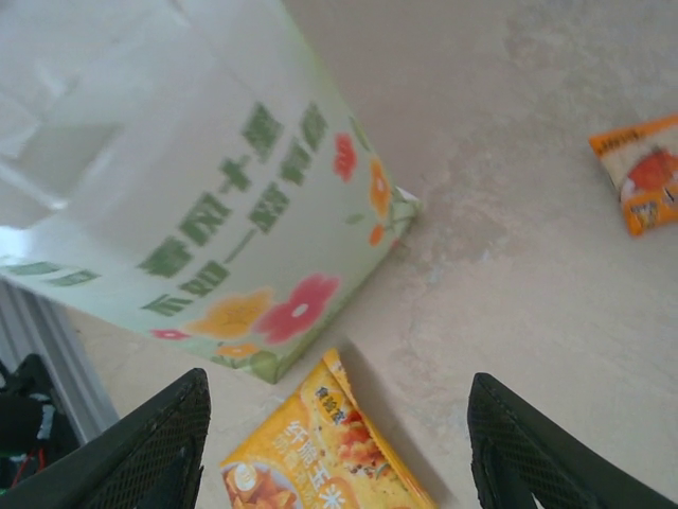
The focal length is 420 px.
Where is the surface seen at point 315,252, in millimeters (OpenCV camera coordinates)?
(-13, 1, 252)

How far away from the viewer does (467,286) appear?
1.056 ft

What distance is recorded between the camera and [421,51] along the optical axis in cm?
43.4

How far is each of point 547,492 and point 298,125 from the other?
0.573 feet

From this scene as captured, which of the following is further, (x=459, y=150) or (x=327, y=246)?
(x=459, y=150)

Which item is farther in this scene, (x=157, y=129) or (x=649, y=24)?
(x=649, y=24)

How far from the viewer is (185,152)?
16.4cm

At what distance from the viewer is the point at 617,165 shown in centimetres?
28.7

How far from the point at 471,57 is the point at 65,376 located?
585 mm

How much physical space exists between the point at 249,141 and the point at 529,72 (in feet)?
0.98

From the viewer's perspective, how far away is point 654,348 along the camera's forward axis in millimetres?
255

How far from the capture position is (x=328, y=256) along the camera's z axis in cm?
26.5

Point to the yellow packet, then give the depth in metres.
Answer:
[318,456], 0.304 metres

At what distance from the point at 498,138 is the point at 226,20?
266 mm

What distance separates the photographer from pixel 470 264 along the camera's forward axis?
1.073ft

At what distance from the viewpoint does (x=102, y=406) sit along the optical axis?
0.46 meters

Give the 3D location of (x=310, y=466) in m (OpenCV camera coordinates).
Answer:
(-0.019, 0.157, 0.306)

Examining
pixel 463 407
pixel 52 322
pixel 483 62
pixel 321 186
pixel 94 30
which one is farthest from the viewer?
pixel 52 322
